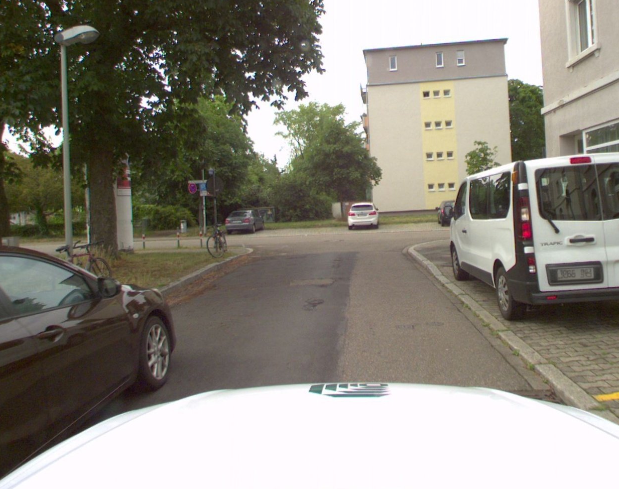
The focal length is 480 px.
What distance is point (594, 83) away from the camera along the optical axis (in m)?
10.8

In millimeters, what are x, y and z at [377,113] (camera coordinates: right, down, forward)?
(6227, -11800, 42792)

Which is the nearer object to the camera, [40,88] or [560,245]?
[560,245]

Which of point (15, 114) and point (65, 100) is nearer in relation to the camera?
point (15, 114)

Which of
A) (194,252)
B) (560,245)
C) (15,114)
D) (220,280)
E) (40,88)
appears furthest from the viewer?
(194,252)

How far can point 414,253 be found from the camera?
1374 cm

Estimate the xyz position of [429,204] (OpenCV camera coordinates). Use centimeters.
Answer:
(1082, -357, 4271)

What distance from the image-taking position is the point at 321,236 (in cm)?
2424

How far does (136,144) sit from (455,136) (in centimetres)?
3490

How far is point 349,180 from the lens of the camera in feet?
105

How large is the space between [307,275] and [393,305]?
3602mm

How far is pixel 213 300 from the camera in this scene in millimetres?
8886

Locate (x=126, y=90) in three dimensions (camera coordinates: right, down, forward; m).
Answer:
(-4.13, -3.48, 11.03)

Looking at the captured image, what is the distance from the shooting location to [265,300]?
8.33 m

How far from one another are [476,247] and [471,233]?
0.30 m

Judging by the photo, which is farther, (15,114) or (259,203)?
(259,203)

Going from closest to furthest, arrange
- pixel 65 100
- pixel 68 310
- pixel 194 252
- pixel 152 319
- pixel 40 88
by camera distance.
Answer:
pixel 68 310 → pixel 152 319 → pixel 40 88 → pixel 65 100 → pixel 194 252

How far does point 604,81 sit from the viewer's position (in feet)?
34.0

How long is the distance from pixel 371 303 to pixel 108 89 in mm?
8181

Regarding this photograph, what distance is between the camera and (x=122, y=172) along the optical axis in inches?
619

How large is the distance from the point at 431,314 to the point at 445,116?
1521 inches

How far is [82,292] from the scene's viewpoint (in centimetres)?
382

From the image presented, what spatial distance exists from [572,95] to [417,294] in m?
7.86
